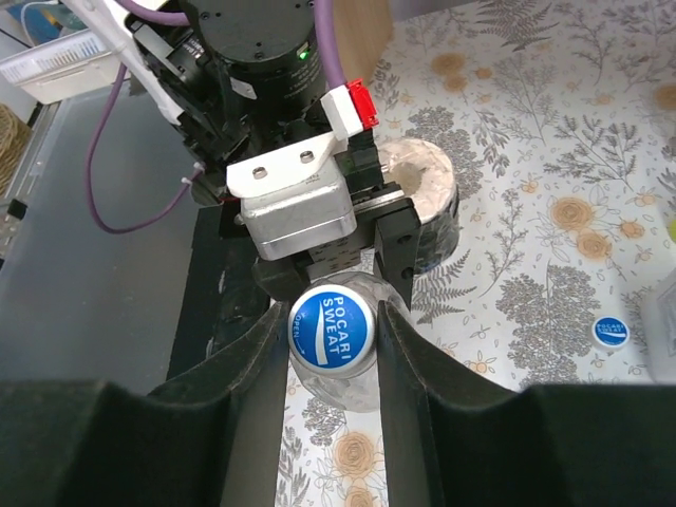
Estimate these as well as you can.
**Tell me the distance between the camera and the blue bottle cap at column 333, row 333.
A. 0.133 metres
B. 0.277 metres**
A

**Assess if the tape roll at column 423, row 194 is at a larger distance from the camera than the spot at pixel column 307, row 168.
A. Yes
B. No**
A

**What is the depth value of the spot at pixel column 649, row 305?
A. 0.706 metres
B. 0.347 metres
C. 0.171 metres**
B

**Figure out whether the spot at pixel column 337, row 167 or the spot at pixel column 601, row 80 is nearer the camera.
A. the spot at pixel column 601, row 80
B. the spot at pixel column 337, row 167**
B

